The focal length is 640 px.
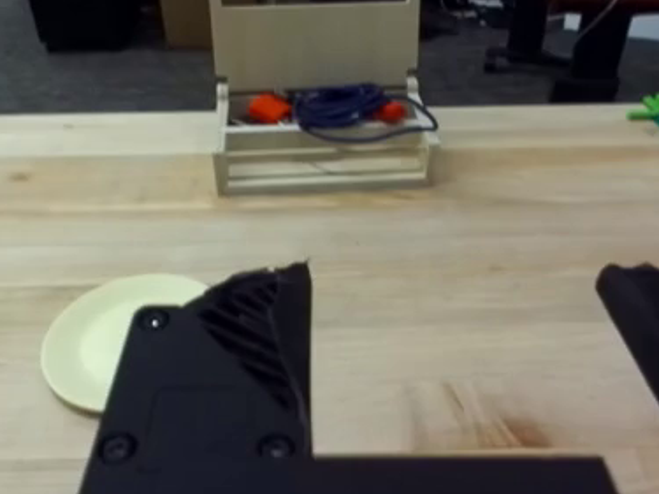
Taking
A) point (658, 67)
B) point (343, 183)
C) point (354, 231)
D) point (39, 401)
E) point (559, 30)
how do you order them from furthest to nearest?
point (559, 30)
point (658, 67)
point (343, 183)
point (354, 231)
point (39, 401)

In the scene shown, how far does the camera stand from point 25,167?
56.5 cm

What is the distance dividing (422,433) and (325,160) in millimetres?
265

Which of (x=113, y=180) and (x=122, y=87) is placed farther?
(x=122, y=87)

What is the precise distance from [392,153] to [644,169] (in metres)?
0.22

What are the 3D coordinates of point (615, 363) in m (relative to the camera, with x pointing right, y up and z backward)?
(0.170, -0.069, -0.388)

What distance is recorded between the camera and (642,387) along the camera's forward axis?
37.3cm

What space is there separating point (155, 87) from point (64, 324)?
2.59 metres

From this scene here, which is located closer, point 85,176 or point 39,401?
point 39,401

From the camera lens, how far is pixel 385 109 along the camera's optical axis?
1.766 ft

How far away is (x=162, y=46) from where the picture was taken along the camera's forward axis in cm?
319.5

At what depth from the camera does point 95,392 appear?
0.36m

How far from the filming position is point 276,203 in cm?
52.2

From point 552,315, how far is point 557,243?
0.08 meters

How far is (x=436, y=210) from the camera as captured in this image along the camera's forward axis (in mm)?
513

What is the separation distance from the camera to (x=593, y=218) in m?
0.50

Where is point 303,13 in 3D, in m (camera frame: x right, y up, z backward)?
(-0.023, 0.204, -0.554)

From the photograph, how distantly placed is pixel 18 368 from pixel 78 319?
1.83 inches

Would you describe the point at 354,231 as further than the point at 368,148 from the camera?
No

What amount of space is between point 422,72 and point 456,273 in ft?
8.45

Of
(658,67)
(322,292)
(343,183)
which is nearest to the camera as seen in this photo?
(322,292)

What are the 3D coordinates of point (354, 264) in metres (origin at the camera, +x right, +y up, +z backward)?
(0.017, -0.012, -0.459)

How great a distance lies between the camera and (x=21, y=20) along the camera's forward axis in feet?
11.60
